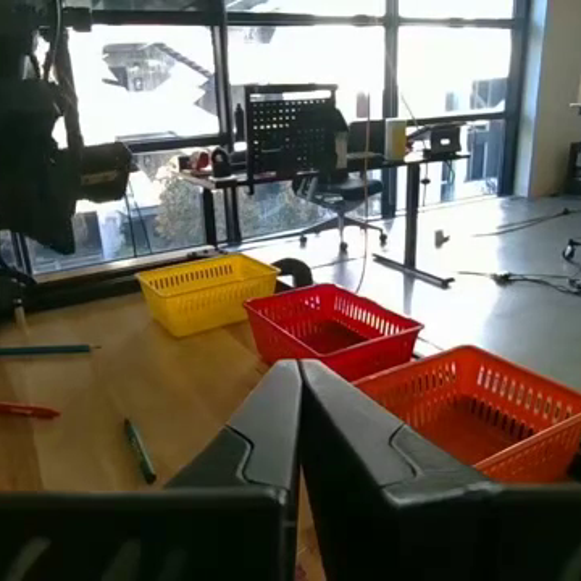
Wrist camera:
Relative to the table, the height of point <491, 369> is 52 millimetres.
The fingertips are 199 millimetres off the table.
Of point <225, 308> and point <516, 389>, point <225, 308> is lower.
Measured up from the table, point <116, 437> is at 0 millimetres.
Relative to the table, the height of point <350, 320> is 28 millimetres.
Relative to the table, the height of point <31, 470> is 0 millimetres.
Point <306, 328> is 16 millimetres above the table.
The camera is 255 millimetres above the table.
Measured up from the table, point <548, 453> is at 41 millimetres.
